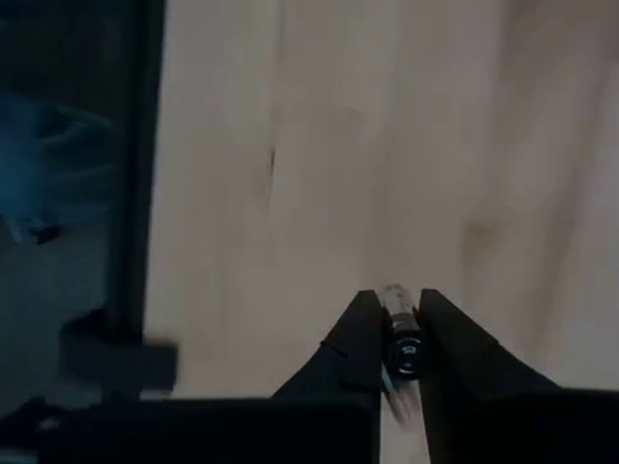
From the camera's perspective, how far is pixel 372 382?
0.060m

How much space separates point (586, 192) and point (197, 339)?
0.643 ft

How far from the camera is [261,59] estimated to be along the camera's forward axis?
0.622ft

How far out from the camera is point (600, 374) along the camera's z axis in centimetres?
18.7

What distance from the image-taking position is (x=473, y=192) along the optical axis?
18.4 cm

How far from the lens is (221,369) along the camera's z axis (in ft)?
0.702

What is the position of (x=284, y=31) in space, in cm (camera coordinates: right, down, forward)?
(-1.1, -8.8, 18.6)

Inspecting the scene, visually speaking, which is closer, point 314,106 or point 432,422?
point 432,422

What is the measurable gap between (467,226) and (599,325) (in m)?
0.079

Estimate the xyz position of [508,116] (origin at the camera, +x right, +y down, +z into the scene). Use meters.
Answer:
(0.088, -0.051, 0.177)

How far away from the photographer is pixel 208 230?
20.5cm

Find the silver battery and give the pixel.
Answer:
(396, 303)

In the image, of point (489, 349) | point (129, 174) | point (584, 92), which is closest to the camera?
point (489, 349)

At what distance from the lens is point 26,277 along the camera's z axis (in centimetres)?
82.3

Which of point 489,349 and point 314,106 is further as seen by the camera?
point 314,106

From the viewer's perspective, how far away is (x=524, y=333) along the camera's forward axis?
190mm

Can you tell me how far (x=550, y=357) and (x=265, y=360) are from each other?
13.8cm

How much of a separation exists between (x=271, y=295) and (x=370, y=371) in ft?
0.474
